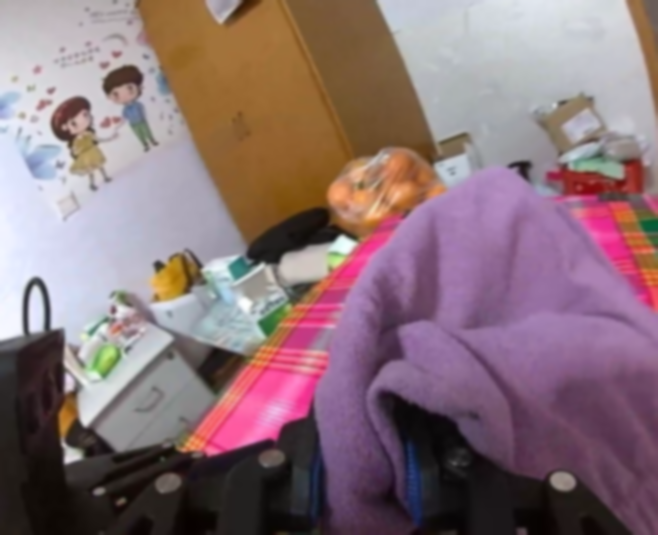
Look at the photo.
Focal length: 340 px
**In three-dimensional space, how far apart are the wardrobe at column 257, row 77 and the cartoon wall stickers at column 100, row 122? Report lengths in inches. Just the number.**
30.3

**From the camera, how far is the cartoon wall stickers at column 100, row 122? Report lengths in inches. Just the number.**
45.7

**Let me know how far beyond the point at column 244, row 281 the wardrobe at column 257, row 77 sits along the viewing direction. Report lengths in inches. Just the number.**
13.3

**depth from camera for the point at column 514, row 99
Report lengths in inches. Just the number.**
41.3

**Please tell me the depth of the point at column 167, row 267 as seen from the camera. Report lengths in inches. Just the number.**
46.2

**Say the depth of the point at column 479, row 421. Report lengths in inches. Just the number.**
2.7

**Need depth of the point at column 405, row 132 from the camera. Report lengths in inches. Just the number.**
47.9

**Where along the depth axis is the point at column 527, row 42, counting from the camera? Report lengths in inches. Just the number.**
34.8

